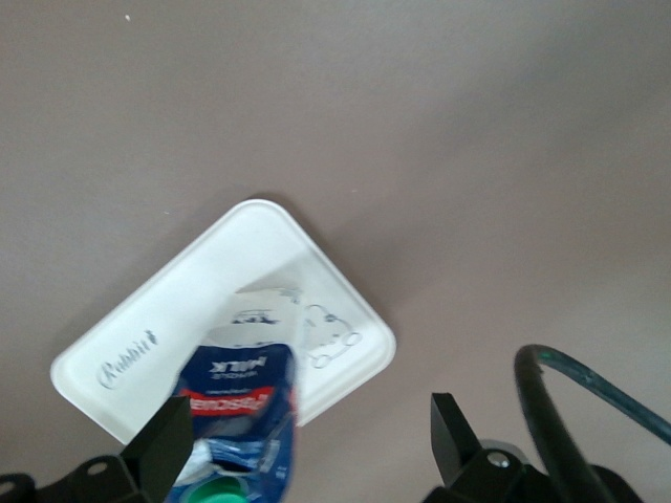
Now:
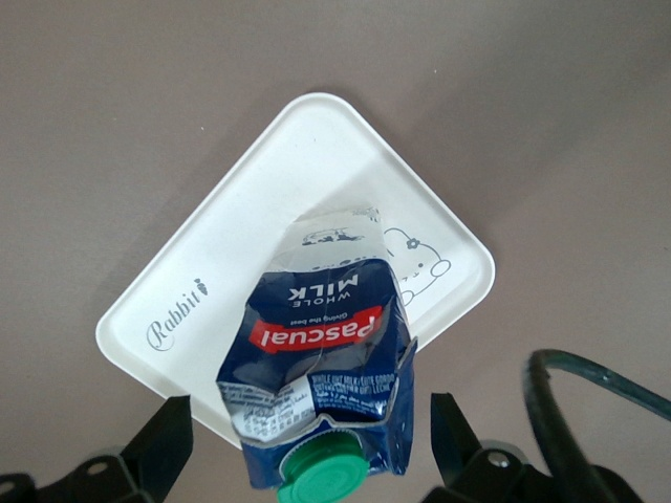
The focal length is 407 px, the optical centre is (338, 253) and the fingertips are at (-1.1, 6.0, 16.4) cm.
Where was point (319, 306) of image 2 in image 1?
[231, 380]
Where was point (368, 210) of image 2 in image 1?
[294, 290]
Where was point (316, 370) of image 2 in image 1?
[216, 433]
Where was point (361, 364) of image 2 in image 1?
[245, 432]
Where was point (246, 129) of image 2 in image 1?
[202, 217]
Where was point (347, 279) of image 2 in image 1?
[256, 359]
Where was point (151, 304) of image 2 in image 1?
[105, 348]
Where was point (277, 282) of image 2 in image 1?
[205, 354]
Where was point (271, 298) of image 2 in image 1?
[197, 368]
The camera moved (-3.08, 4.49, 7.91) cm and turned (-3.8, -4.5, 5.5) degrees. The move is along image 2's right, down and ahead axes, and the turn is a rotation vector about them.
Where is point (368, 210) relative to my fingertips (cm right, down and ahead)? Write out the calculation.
Match in image 1: (294, 290)
Lens distortion: small
Corrected for the turn = (294, 290) rotated by (3.8, 4.5, -5.5) degrees = (329, 265)
Parallax in y = 265 − 210 = 55 px
Pixels from centre = 265 − 253 = 12 px
Depth = (focal length × move down − pixels from centre × move ahead) / parallax = (407 × 4.49 − 12 × 7.91) / 55 = (1827.43 − 94.92) / 55 = 1732.51 / 55 = 31.5 cm
Right of the camera = (x − centre x) × depth / focal length = (368 − 338) × 31.5 / 407 = 2.3 cm
Down from the camera = (y − centre y) × depth / focal length = (210 − 253) × 31.5 / 407 = -3.3 cm
Offset = (right, down, depth) − fingertips = (2.3, -3.3, 31.5) − (-1.1, 6.0, 16.4) = (3.4, -9.3, 15.1) cm
Would the fingertips close on that exact spot? no
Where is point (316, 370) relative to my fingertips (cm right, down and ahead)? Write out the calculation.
Match in image 1: (216, 433)
Lens distortion: small
Corrected for the turn = (216, 433) rotated by (3.8, 4.5, -5.5) degrees = (268, 407)
Parallax in x = 268 − 316 = -48 px
Pixels from centre = 268 − 338 = -70 px
Depth = (focal length × move right − pixels from centre × move ahead) / parallax = (407 × (-3.08) − (-70) × 7.91) / (-48) = (-1253.56 − (-553.7)) / (-48) = -699.86 / (-48) = 14.6 cm
Right of the camera = (x − centre x) × depth / focal length = (316 − 338) × 14.6 / 407 = -0.8 cm
Down from the camera = (y − centre y) × depth / focal length = (370 − 253) × 14.6 / 407 = 4.2 cm
Offset = (right, down, depth) − fingertips = (-0.8, 4.2, 14.6) − (-1.1, 6.0, 16.4) = (0.3, -1.8, -1.8) cm
Would the fingertips close on that exact spot? no
